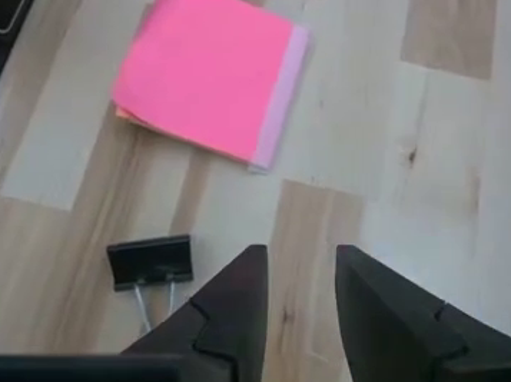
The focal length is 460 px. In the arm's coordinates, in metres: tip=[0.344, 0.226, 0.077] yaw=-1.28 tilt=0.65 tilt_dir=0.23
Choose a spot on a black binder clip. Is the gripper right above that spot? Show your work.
Black binder clip: at (152, 263)
Where the gripper would land: (273, 288)
Offset right in the picture ≈ -0.049 m
Offset up in the picture ≈ 0.010 m
Picture right, in the arm's axes = (cos(yaw), sin(yaw)) = (cos(-1.28), sin(-1.28)) = (0.287, -0.958)
Picture up, in the arm's axes = (-sin(yaw), cos(yaw)) = (0.958, 0.287)
Move = offset right * picture right + offset up * picture up = -0.049 * (0.287, -0.958) + 0.010 * (0.958, 0.287) = (-0.004, 0.050) m
Target = tip + move = (0.344, 0.226) + (-0.004, 0.050) = (0.340, 0.276) m
Length of the move = sqrt((-0.004)^2 + 0.050^2) = 0.050 m
Lined up (within 0.02 m)? 0.050 >= 0.02, so no
